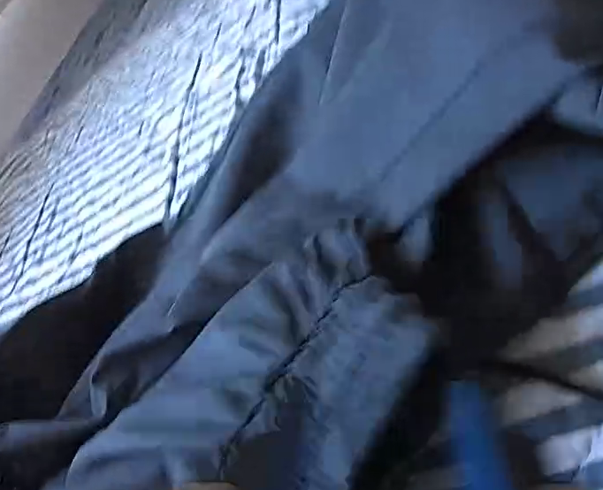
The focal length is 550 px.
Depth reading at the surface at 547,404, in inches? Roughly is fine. 6 inches
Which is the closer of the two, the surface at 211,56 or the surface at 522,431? the surface at 522,431
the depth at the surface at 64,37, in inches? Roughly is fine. 45 inches
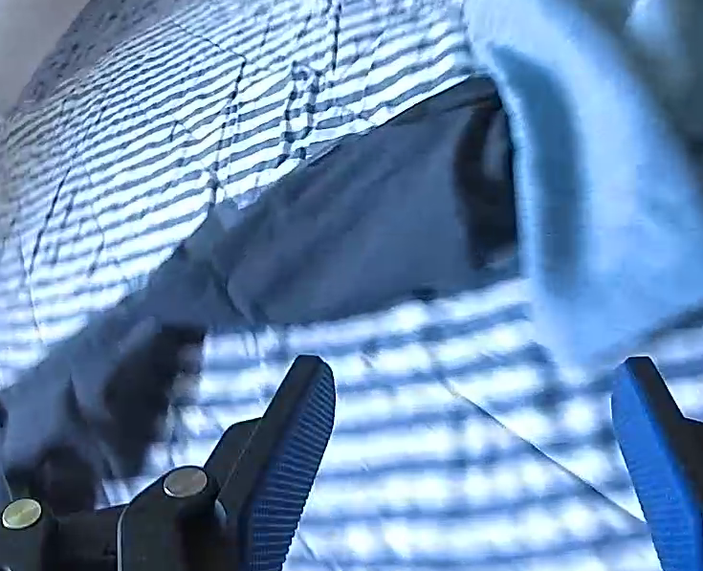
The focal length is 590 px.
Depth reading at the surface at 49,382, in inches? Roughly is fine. 15 inches
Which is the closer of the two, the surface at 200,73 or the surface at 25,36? the surface at 200,73
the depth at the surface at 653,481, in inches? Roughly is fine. 3 inches
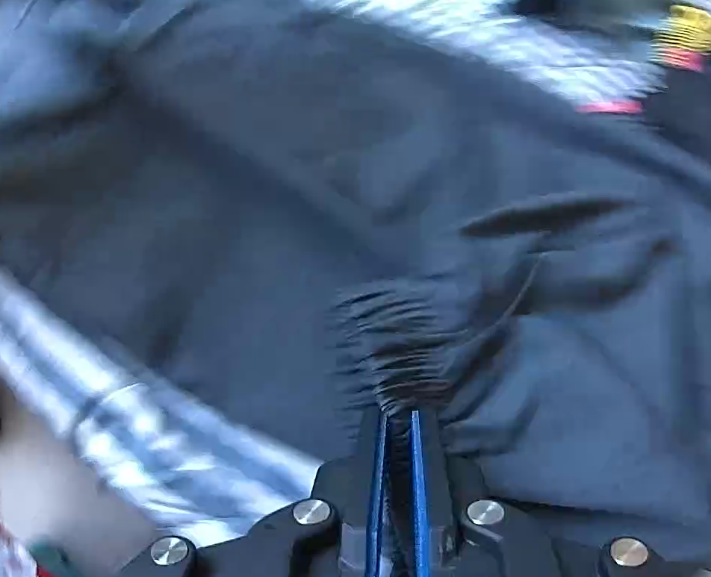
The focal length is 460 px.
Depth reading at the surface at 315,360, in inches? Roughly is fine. 6 inches
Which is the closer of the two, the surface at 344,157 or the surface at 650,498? the surface at 650,498
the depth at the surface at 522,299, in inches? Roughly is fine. 7 inches
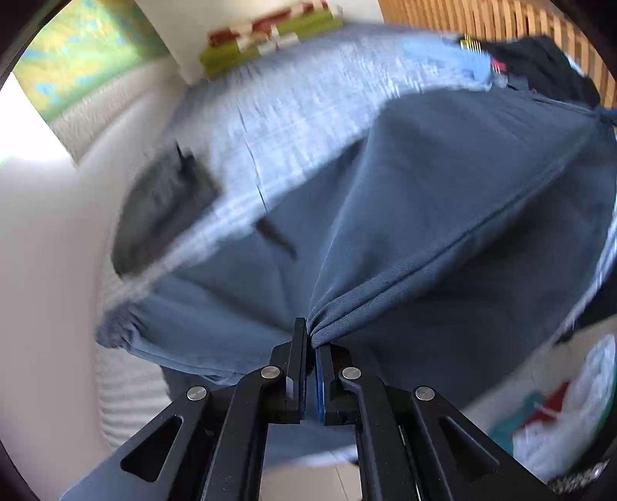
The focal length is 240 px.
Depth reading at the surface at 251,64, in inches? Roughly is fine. 30 inches
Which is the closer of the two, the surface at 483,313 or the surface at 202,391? the surface at 202,391
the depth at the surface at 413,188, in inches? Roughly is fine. 6 inches
